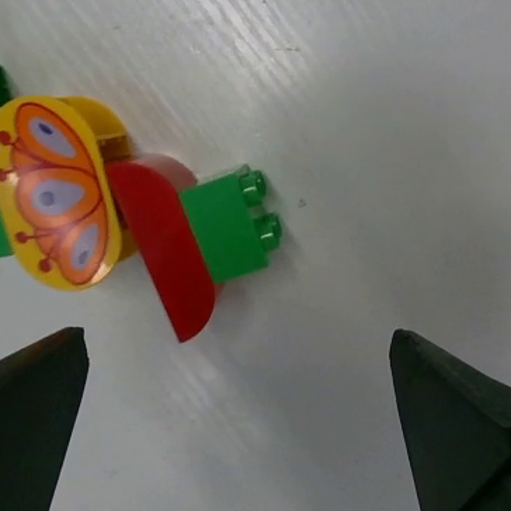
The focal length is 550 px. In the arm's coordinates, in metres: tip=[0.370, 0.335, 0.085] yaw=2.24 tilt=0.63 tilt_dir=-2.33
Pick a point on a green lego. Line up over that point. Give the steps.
Green lego: at (235, 232)
Where the gripper would land: (260, 280)
Error right in the picture ≈ -0.004 m
Error up in the picture ≈ 0.024 m
Picture right, in the arm's axes = (cos(yaw), sin(yaw)) = (cos(2.24), sin(2.24)) = (-0.620, 0.784)
Picture up, in the arm's axes = (-sin(yaw), cos(yaw)) = (-0.784, -0.620)
Move = error right × picture right + error up × picture up = -0.004 × (-0.620, 0.784) + 0.024 × (-0.784, -0.620) = (-0.016, -0.018) m
New position = tip + move = (0.370, 0.335) + (-0.016, -0.018) = (0.354, 0.317) m
Length of the move = √((-0.016)² + (-0.018)²) = 0.024 m
Lined up before the move (within 0.02 m)? 0.024 ≥ 0.02, so no
